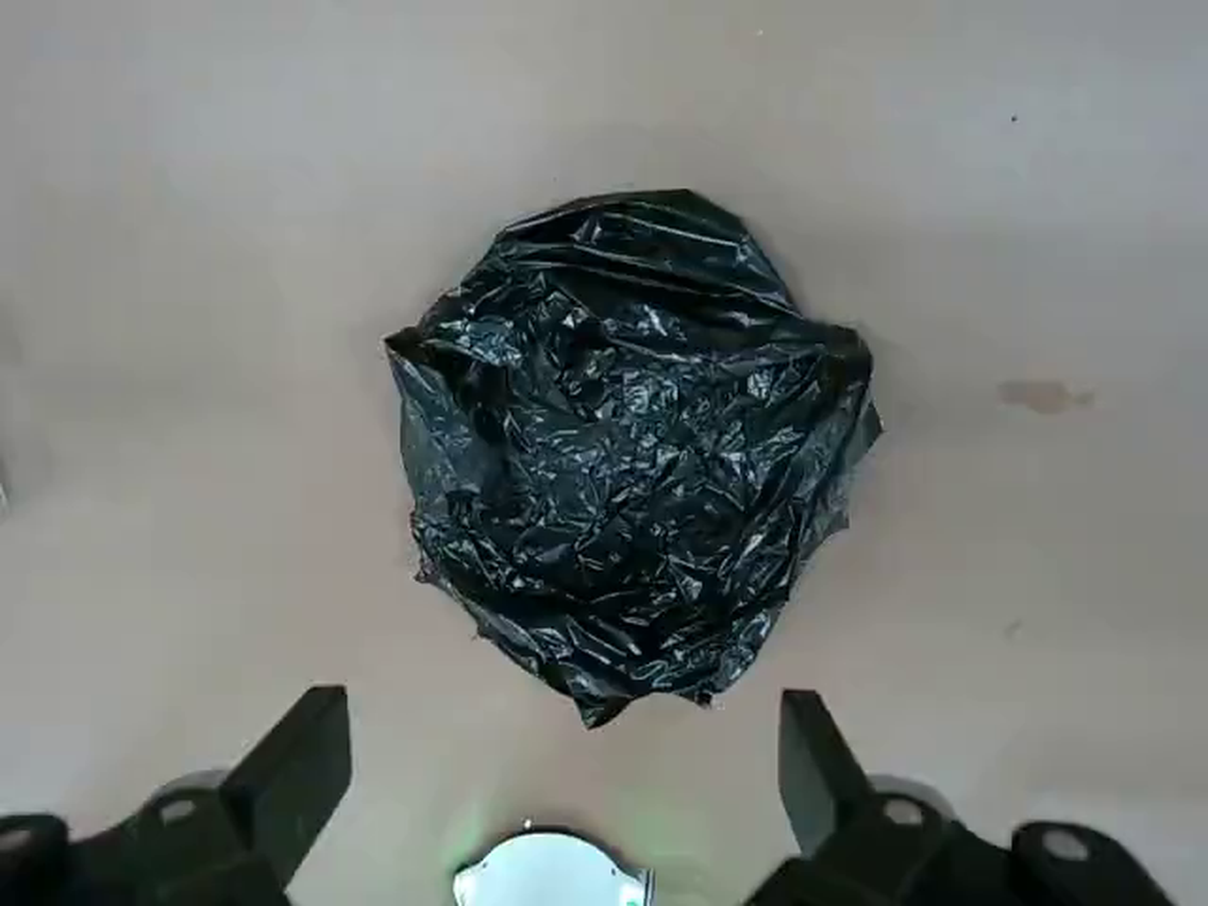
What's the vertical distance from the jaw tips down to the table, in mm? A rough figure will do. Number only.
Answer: 395
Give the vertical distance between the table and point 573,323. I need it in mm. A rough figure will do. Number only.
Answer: 39
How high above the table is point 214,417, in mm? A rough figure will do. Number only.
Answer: 0
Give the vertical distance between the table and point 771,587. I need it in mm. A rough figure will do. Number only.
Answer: 44
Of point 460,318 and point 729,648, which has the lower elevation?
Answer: point 460,318
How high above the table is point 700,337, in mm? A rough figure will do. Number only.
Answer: 48
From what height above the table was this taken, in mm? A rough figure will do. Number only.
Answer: 520
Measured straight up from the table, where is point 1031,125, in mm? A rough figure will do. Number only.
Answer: 0
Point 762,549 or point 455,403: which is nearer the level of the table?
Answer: point 762,549
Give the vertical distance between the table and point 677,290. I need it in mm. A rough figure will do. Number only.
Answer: 43
